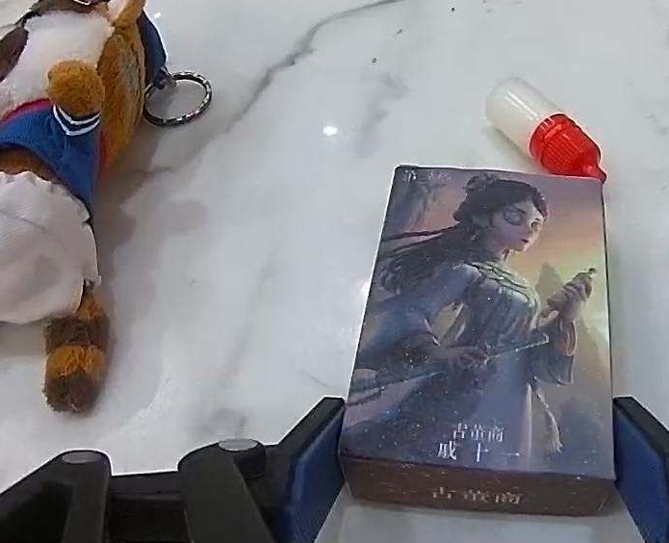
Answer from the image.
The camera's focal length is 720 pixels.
Can you see whether the surface at x=123, y=107 or the surface at x=171, y=55 is farther from the camera? Return JSON. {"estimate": "surface at x=171, y=55"}
In this picture, how far from the camera is the surface at x=153, y=432, in inches? Return JSON. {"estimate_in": 7.1}
What's the depth to the surface at x=48, y=401, in inches? Return JSON. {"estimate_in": 7.1}
What is the distance between the camera and the surface at x=492, y=503, in inches? Return JSON. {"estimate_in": 5.8}
If I'm looking through this camera, how far away is the surface at x=103, y=157, in inches? Return JSON. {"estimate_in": 8.5}
Can you measure the surface at x=48, y=401 to the surface at x=123, y=107, in inches? Return JSON. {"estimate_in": 3.7}
